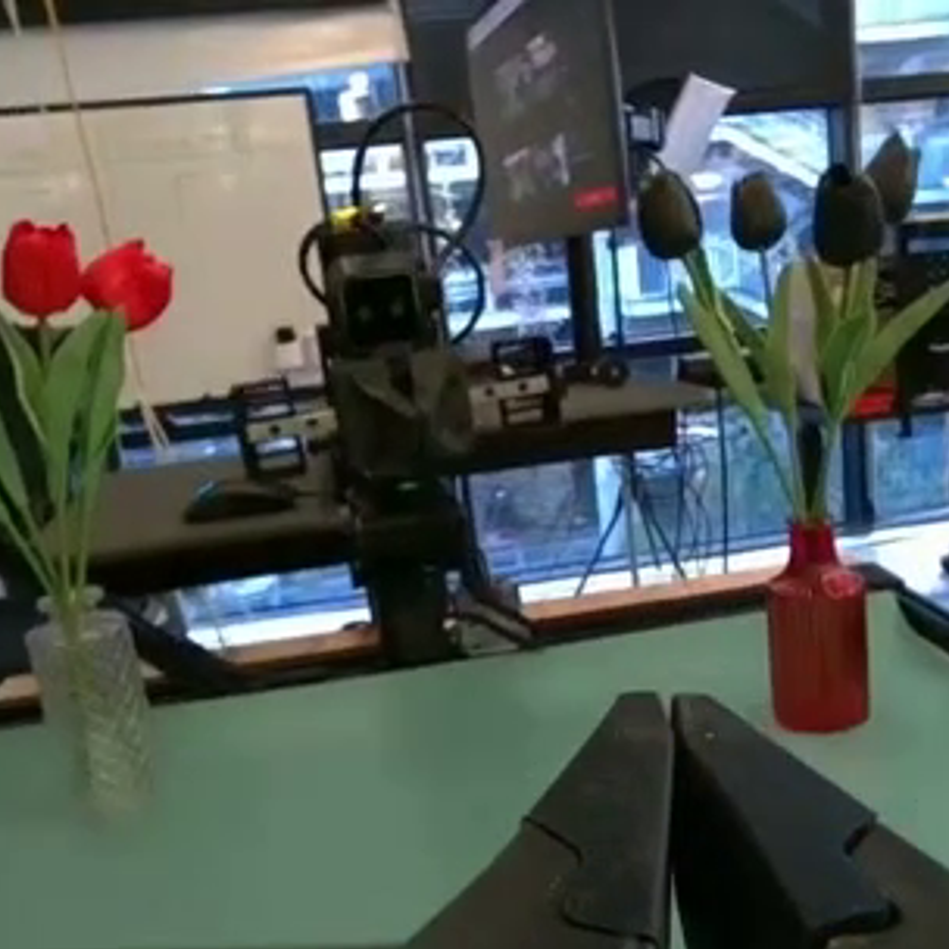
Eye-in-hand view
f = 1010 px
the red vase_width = 5.6 cm
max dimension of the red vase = 12.4 cm
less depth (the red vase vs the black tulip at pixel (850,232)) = The black tulip
